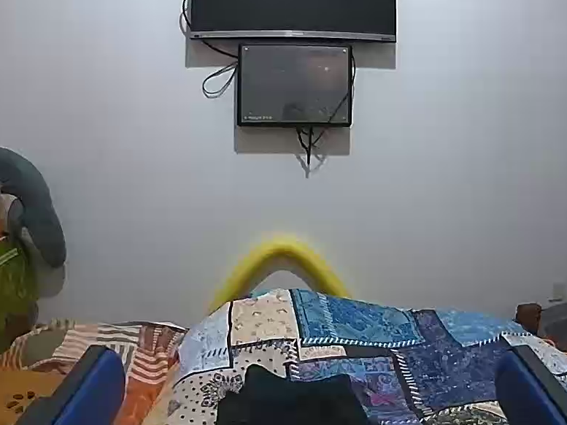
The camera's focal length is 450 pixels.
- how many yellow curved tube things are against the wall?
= just one
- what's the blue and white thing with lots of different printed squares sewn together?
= It's a patchwork quilt.
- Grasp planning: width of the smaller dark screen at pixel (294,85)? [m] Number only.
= 0.39
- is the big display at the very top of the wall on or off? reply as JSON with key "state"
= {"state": "off"}
